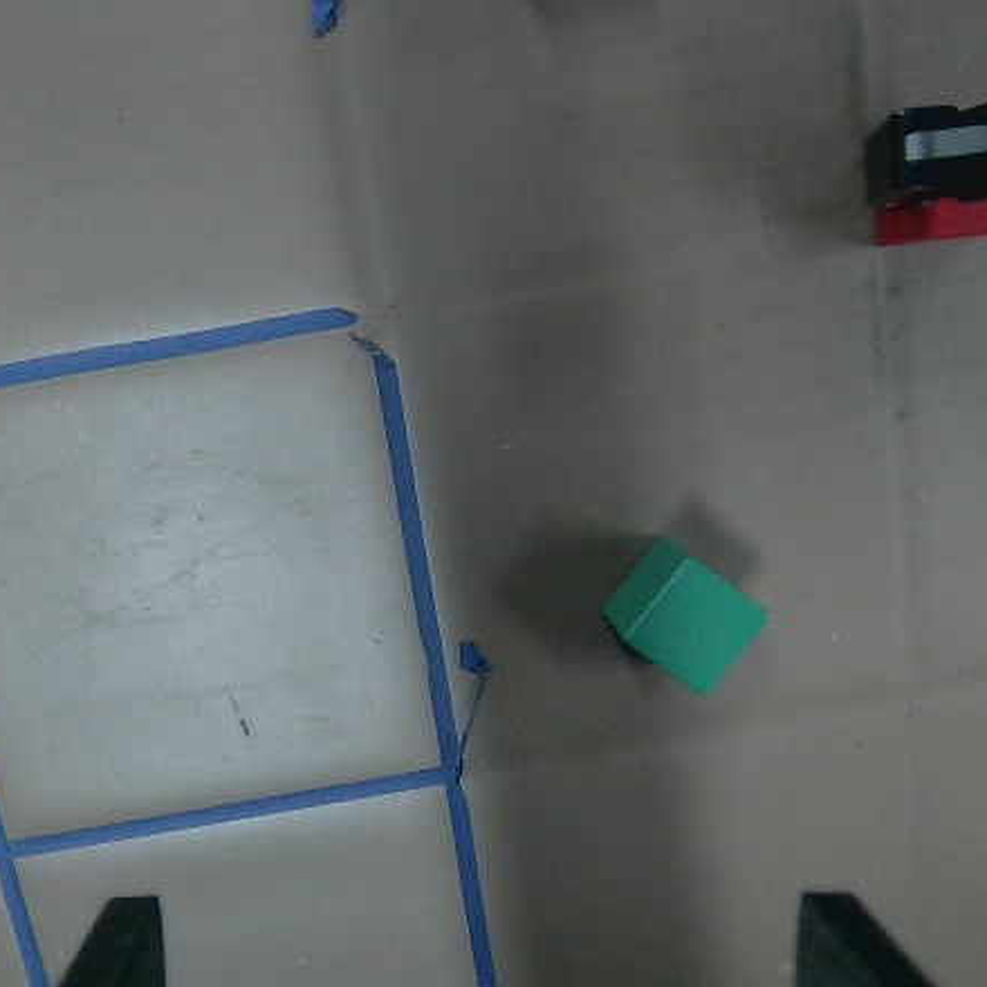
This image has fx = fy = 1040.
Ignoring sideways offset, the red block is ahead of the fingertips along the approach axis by 30.0 cm.
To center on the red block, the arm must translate right.
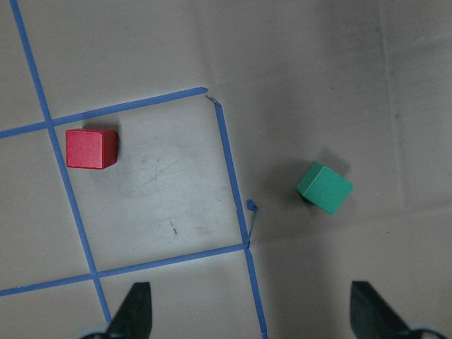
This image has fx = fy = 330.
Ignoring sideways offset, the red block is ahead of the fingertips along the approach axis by 26.7 cm.
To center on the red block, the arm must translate left.
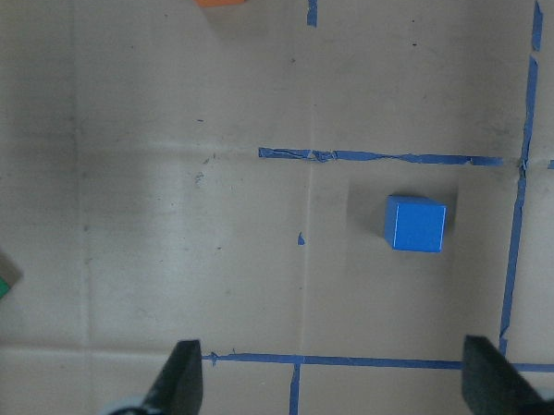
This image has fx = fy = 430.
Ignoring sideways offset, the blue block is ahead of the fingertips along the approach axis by 26.9 cm.
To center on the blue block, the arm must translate right.
